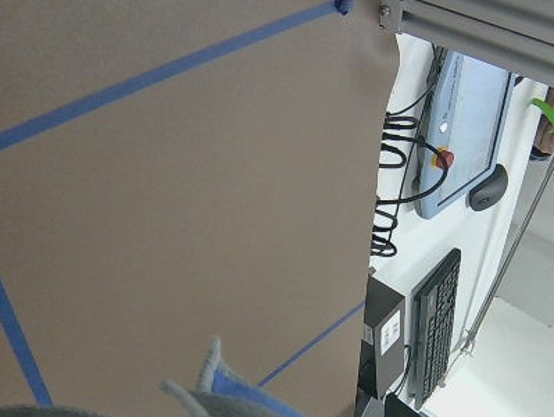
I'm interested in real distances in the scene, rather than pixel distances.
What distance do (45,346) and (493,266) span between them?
1.258m

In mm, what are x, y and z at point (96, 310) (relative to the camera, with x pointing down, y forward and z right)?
(76, 485, -134)

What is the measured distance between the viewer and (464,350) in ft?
5.332

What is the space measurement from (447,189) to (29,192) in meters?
0.767

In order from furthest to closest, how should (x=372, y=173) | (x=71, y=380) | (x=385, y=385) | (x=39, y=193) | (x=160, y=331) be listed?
(x=385, y=385)
(x=372, y=173)
(x=160, y=331)
(x=71, y=380)
(x=39, y=193)

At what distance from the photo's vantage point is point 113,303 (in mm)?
495

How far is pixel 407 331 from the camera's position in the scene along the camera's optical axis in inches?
49.82

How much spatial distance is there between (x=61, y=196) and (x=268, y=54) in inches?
7.36

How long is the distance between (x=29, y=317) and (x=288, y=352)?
1.156ft

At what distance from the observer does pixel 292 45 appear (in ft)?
1.691

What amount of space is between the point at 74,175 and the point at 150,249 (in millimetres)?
98

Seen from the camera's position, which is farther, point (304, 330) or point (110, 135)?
point (304, 330)

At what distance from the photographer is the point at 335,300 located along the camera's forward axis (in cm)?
76.2

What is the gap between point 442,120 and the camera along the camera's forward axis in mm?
919

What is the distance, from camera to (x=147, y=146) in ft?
1.494

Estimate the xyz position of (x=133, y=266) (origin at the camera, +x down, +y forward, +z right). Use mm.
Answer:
(44, 494, -108)

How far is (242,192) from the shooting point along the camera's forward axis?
55.0 cm

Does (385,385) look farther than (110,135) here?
Yes

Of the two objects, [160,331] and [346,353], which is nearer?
[160,331]

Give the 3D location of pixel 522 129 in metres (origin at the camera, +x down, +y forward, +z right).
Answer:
(-0.155, 1.256, 0.483)

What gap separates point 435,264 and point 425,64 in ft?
1.526

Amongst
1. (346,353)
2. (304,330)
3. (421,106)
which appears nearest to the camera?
(304,330)

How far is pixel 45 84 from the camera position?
1.253 feet
